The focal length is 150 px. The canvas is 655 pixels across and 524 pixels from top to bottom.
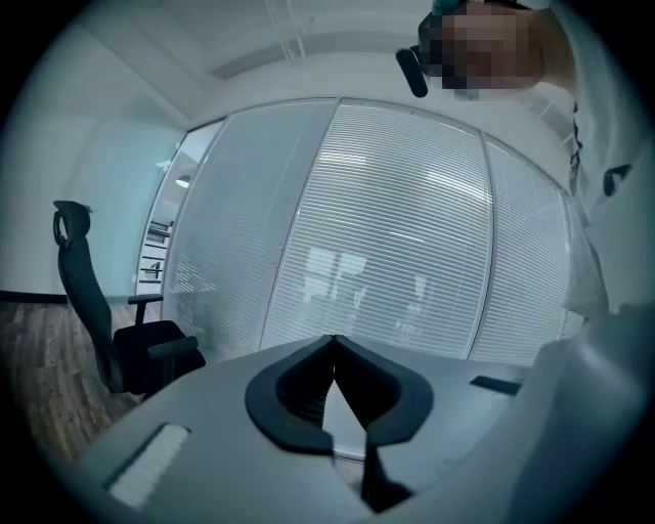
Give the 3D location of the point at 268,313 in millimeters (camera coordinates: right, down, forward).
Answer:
(-323, 278, 770)

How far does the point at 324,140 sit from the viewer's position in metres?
0.83

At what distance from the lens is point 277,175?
0.85 meters

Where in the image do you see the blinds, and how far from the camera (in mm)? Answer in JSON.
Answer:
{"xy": [408, 235], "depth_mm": 689}

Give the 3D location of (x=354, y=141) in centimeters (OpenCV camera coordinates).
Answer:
(15.3, -72.7, 79.2)

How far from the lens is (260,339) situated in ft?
2.50

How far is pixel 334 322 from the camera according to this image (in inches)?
27.77

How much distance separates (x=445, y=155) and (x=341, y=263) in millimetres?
919

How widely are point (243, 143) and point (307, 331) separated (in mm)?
1421

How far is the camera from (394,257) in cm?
69.0

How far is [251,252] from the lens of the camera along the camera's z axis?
828 millimetres

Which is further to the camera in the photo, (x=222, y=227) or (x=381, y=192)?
(x=222, y=227)

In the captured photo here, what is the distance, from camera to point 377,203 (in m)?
0.73

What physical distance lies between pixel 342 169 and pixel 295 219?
386 millimetres

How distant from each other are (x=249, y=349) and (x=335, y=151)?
1.27 meters

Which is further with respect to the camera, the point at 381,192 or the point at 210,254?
the point at 210,254

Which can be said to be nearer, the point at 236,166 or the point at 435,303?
the point at 435,303

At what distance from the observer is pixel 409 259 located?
67.7 cm
